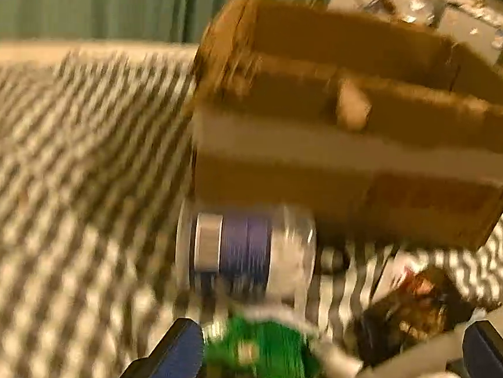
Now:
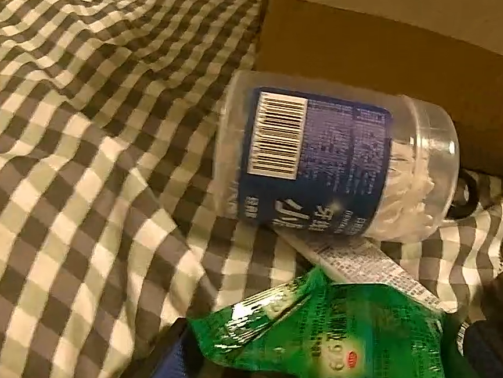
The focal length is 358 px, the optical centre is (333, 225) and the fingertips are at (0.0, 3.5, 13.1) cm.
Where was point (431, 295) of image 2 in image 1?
[312, 326]
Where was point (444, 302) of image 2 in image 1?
[321, 330]
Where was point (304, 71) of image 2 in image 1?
[221, 197]
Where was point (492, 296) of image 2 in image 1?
[359, 324]
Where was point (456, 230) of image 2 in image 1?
[330, 285]
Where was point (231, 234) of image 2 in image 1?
[188, 298]
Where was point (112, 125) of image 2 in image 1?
[105, 230]
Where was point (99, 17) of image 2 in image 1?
[80, 141]
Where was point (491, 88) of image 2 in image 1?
[345, 189]
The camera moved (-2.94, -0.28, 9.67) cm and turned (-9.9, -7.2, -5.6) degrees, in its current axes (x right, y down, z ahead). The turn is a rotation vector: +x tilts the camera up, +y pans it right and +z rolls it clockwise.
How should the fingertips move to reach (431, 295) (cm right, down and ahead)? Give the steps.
Match in image 1: (312, 326)
Lens distortion: small
Corrected for the turn = (312, 326) rotated by (9.9, 7.2, 5.6) degrees = (351, 261)
Disparity in x = 351 - 431 = -80 px
Pixels from centre = 351 - 333 = 18 px
Depth = (focal length × move right - pixels from centre × move ahead) / disparity = (358 × (-2.94) - 18 × 9.67) / (-80) = (-1052.52 - 174.06) / (-80) = -1226.58 / (-80) = 15.3 cm
Right of the camera ≈ 4.3 cm
Down from the camera ≈ 3.1 cm
Offset = (right, down, depth) - fingertips = (4.3, 3.1, 15.3) - (0.0, 3.5, 13.1) = (4.3, -0.4, 2.2) cm
Between the fingers? no
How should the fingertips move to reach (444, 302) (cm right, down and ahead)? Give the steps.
Match in image 1: (321, 330)
Lens distortion: small
Corrected for the turn = (321, 330) rotated by (9.9, 7.2, 5.6) degrees = (359, 266)
Disparity in x = 359 - 444 = -85 px
Pixels from centre = 359 - 333 = 26 px
Depth = (focal length × move right - pixels from centre × move ahead) / disparity = (358 × (-2.94) - 26 × 9.67) / (-85) = (-1052.52 - 251.42) / (-85) = -1303.94 / (-85) = 15.3 cm
Right of the camera ≈ 5.0 cm
Down from the camera ≈ 3.5 cm
Offset = (right, down, depth) - fingertips = (5.0, 3.5, 15.3) - (0.0, 3.5, 13.1) = (5.0, 0.0, 2.2) cm
Between the fingers? no
